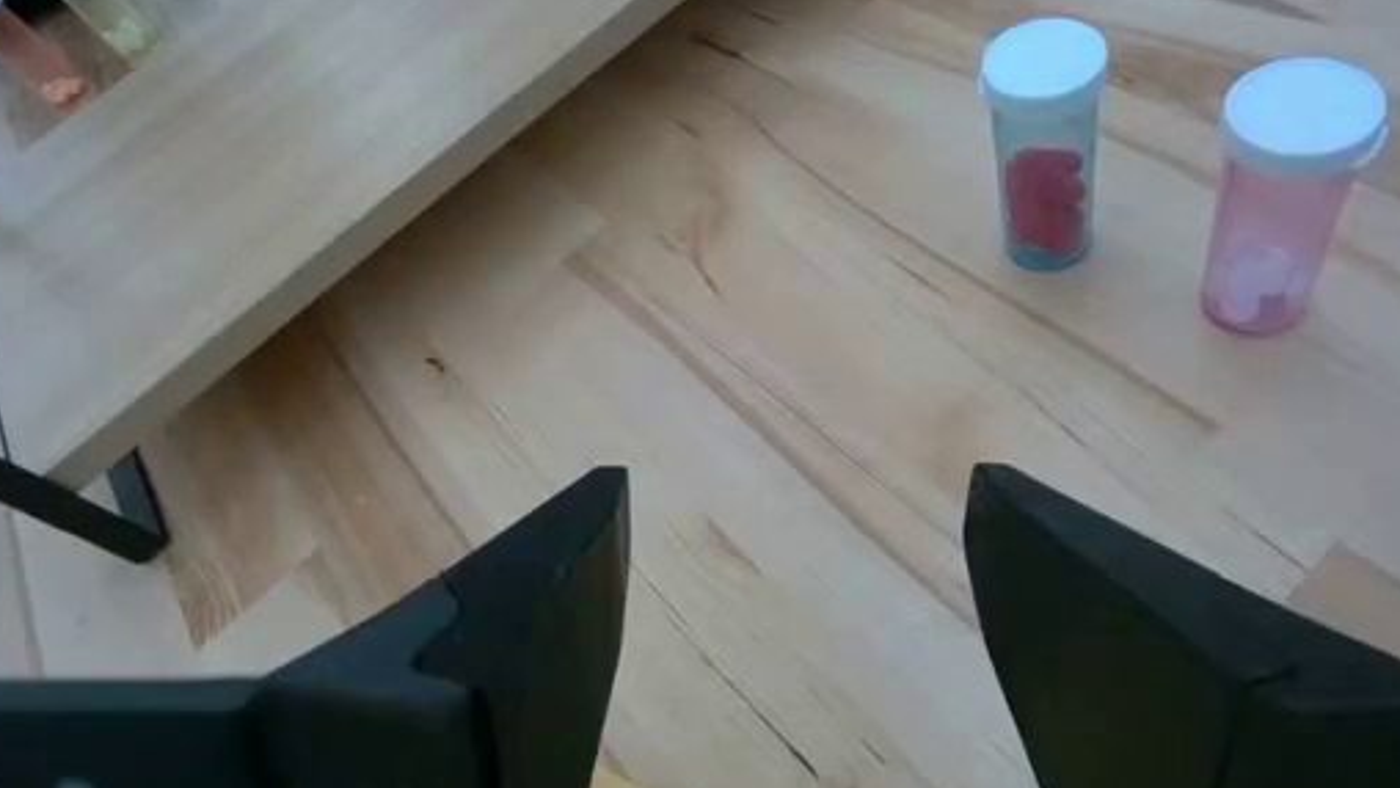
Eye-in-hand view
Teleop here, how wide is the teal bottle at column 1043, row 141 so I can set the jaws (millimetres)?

22 mm

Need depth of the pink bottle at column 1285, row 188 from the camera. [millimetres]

173 mm

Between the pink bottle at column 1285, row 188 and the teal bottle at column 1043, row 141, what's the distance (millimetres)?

50 mm

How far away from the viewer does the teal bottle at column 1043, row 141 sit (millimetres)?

203 mm

